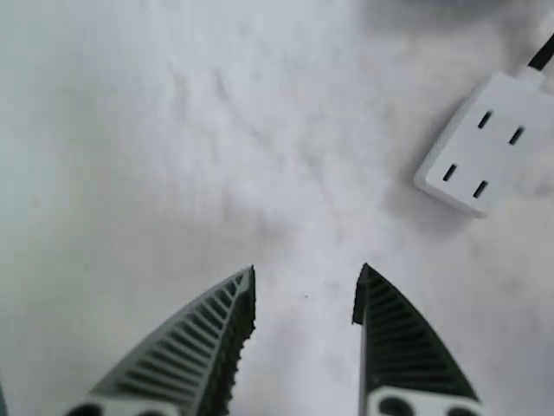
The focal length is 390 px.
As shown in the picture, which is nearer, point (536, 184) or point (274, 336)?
point (536, 184)

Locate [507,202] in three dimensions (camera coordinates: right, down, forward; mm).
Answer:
(84, 0, 140)

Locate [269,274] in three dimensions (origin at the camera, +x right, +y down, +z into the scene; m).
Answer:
(0.000, 0.028, 0.156)

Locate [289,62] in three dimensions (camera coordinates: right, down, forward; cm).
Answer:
(0.8, -5.3, 15.0)

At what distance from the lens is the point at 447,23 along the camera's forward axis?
13.7cm

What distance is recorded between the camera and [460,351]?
0.147 metres

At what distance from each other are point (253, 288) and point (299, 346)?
0.164 feet

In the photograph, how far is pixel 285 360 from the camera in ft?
0.517

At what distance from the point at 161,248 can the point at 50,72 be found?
0.088 m

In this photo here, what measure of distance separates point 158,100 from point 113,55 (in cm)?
2.7

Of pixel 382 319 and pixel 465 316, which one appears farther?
pixel 465 316

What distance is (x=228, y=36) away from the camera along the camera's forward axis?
0.153 metres

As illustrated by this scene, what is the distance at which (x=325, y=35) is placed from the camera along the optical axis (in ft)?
0.482

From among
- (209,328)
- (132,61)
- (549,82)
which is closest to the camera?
(209,328)

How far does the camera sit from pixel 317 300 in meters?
0.154

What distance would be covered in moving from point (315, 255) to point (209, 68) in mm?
84

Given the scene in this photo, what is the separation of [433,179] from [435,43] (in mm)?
48

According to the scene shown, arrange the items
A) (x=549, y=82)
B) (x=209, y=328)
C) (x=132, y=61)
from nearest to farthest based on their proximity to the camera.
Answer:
(x=209, y=328) < (x=549, y=82) < (x=132, y=61)

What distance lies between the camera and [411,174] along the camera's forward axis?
14.4 cm

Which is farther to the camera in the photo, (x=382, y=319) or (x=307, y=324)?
(x=307, y=324)

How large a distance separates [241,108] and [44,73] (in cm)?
8.8

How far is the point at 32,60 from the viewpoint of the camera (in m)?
0.169

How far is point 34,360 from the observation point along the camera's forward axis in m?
0.179
